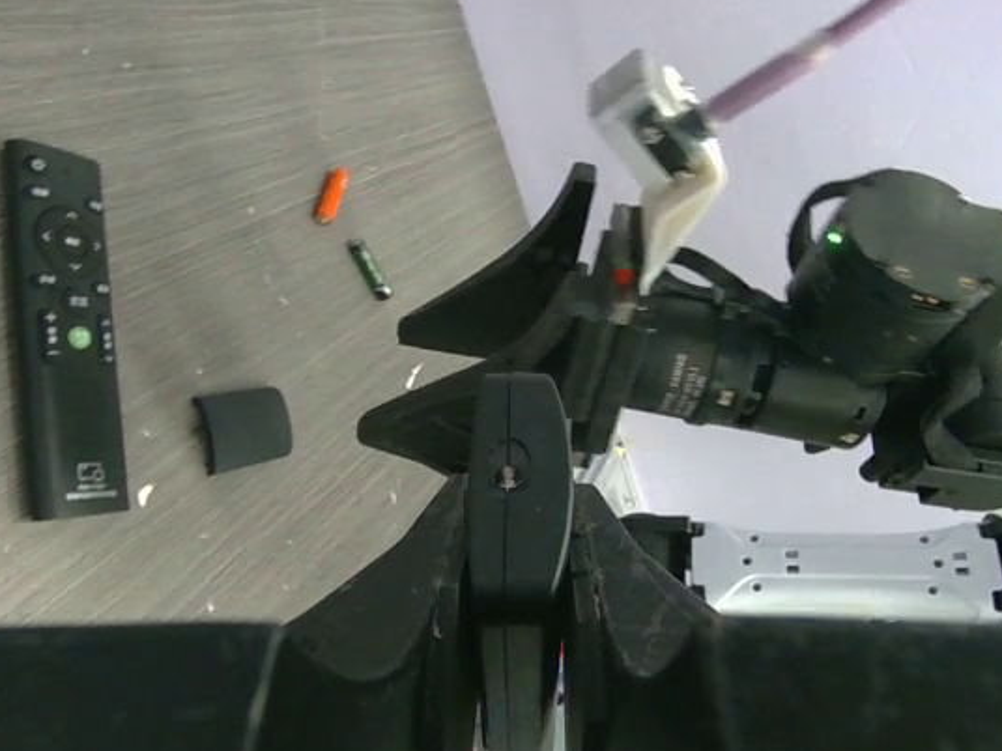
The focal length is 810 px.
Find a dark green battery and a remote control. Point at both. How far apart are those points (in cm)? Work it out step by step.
Dark green battery: pixel (380, 286), depth ≈ 53.6 cm
Remote control: pixel (71, 421), depth ≈ 31.5 cm
Gap in the image plane ≈ 11.4 cm
Depth gap = 53.6 - 31.5 = 22.1 cm
Straight-line distance = √(gap in the image plane² + depth gap²) = √(11.4² + 22.1²) = 24.9 cm
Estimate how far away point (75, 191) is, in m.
0.332
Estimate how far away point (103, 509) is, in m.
0.320
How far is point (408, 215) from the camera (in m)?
0.593
